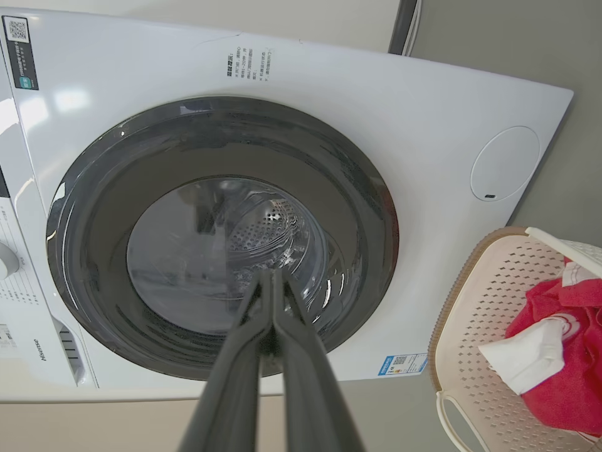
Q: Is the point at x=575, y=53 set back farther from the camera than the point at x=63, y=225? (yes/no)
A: yes
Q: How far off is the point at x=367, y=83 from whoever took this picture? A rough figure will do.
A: 36 centimetres
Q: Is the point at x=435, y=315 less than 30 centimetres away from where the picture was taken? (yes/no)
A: no
